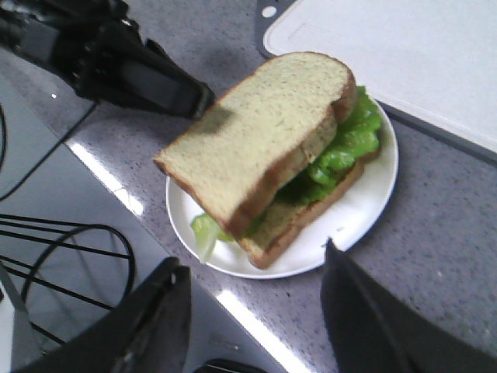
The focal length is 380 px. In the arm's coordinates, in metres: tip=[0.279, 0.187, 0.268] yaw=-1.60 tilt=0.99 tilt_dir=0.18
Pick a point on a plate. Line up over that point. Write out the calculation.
Plate: at (345, 221)
Going straight down, the gripper lands at: (335, 361)
Error right in the image ≈ 0.023 m
Error up in the image ≈ 0.086 m
Image right, in the arm's axes = (cos(yaw), sin(yaw)) = (cos(-1.60), sin(-1.60)) = (-0.029, -1.000)
Image up, in the arm's axes = (-sin(yaw), cos(yaw)) = (1.000, -0.029)
Move = error right × image right + error up × image up = 0.023 × (-0.029, -1.000) + 0.086 × (1.000, -0.029) = (0.085, -0.025) m
Goal = tip + move = (0.279, 0.187) + (0.085, -0.025) = (0.364, 0.162) m
Length of the move = √(0.085² + (-0.025)²) = 0.089 m
Lined up already (within 0.02 m)? 0.089 ≥ 0.02, so no
